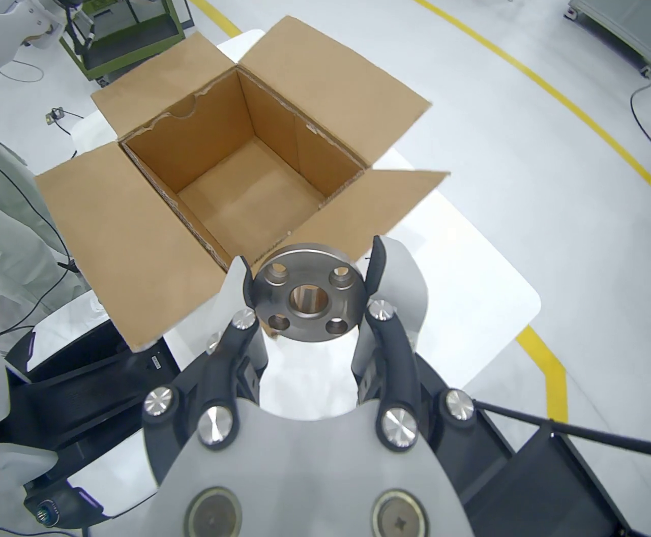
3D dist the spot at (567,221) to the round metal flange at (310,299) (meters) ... 1.63
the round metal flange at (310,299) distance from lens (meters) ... 0.12
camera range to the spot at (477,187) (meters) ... 1.19
